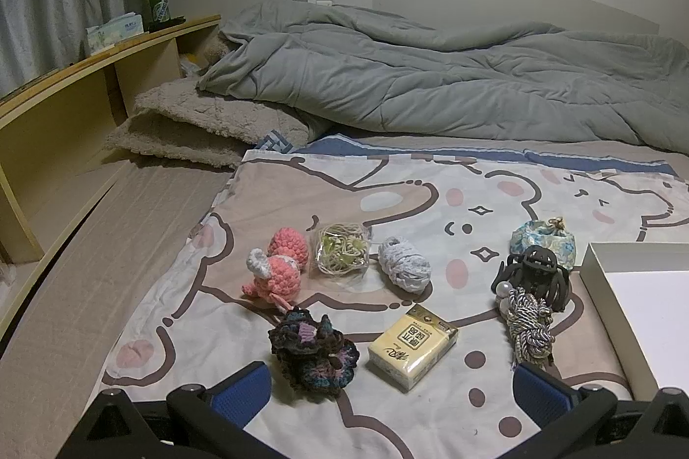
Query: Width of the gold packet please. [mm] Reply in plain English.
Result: 76 mm, roughly.
